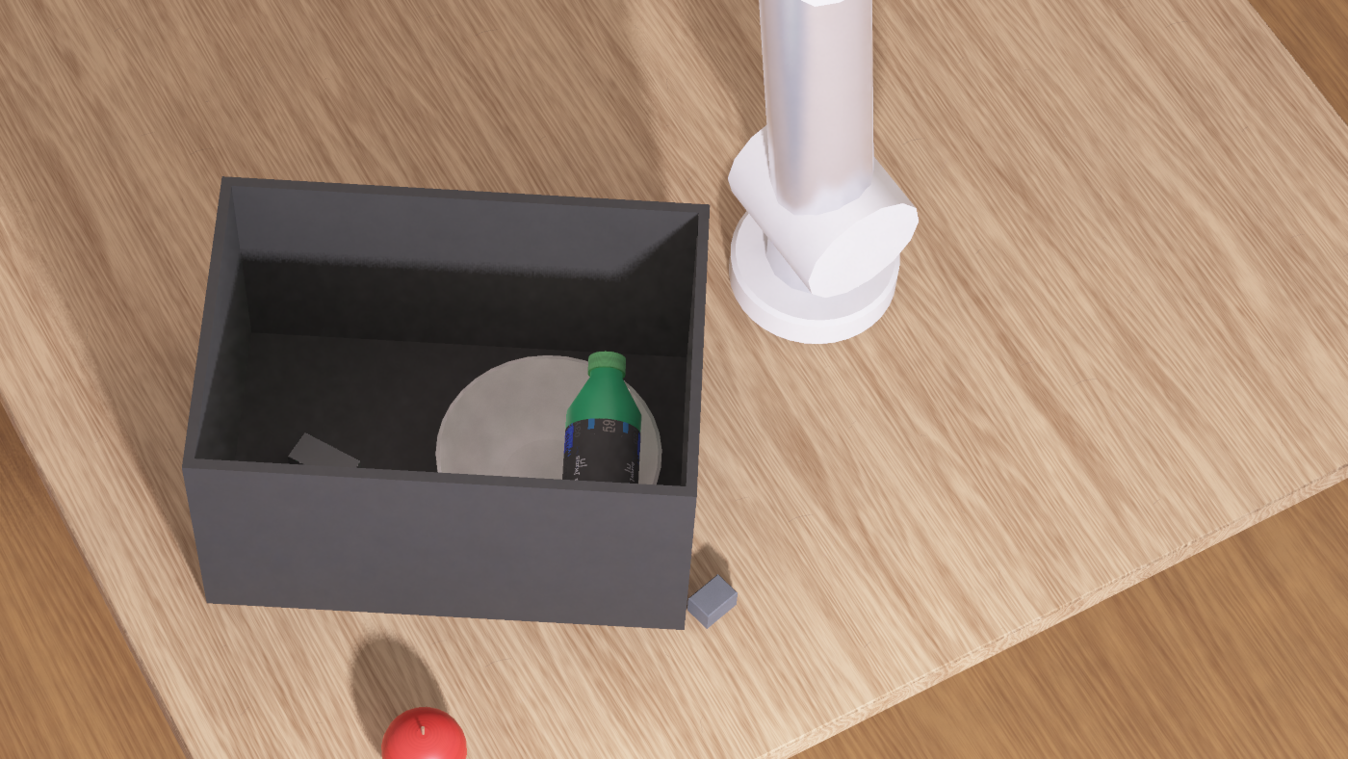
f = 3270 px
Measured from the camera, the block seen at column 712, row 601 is 259 centimeters away.
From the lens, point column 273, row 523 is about 248 centimeters away.
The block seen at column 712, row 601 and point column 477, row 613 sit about 19 centimeters from each other.
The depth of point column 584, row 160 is 283 centimeters.
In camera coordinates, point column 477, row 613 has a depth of 259 centimeters.
